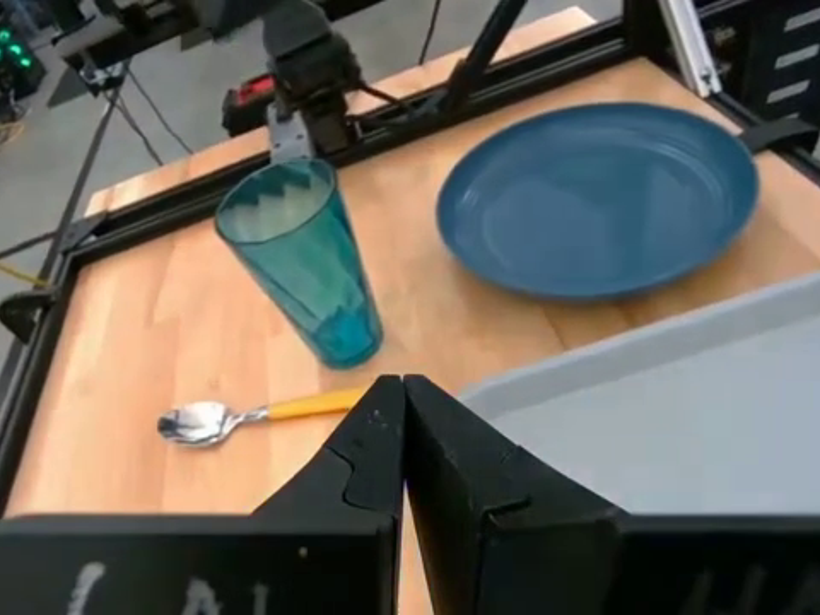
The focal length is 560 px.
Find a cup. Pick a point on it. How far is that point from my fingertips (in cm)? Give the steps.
Where the fingertips would meet: pixel (404, 410), depth: about 11.0 cm
Cup: pixel (320, 292), depth: about 38.7 cm
Forward = object depth - fingertip depth = 38.7 - 11.0 = 27.7 cm
Right of the fingertips: about -3.3 cm
Down from the fingertips: about -3.4 cm
Total distance = sqrt(forward^2 + right^2 + down^2) = sqrt(27.7^2 + (-3.3)^2 + (-3.4)^2) = 28.1 cm
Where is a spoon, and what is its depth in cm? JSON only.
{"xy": [199, 424], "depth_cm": 45.4}
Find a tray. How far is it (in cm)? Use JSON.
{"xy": [718, 415], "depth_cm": 33.9}
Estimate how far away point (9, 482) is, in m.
0.499
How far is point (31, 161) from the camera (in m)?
3.479
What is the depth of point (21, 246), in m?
2.743
